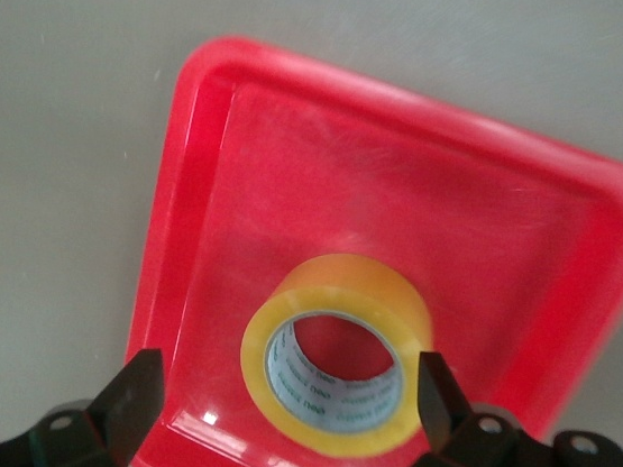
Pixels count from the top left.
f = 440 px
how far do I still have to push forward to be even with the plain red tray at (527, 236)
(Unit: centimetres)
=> roughly 8.7 cm
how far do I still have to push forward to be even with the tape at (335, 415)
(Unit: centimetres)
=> roughly 9.8 cm
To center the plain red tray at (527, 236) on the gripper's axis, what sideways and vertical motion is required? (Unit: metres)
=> right 0.128 m; up 0.031 m
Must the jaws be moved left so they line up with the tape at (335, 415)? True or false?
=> false
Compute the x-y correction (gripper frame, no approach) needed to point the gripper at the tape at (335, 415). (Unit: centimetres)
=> right 1.9 cm; down 8.5 cm
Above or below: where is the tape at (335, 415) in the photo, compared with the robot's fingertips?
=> below
